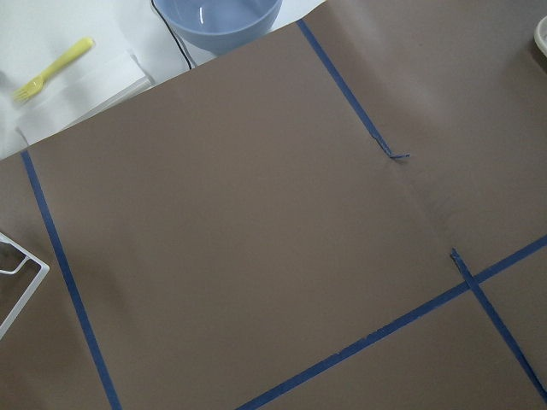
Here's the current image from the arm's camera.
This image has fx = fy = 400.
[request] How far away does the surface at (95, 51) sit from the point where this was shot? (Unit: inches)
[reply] 25.6in
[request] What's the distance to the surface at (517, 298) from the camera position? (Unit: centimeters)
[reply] 42.7cm
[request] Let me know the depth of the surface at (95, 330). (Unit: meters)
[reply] 0.441m
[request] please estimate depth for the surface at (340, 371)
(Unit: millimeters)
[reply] 416mm
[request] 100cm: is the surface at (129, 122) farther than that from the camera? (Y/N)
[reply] N
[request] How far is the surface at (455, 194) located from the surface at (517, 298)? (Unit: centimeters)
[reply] 13.0cm
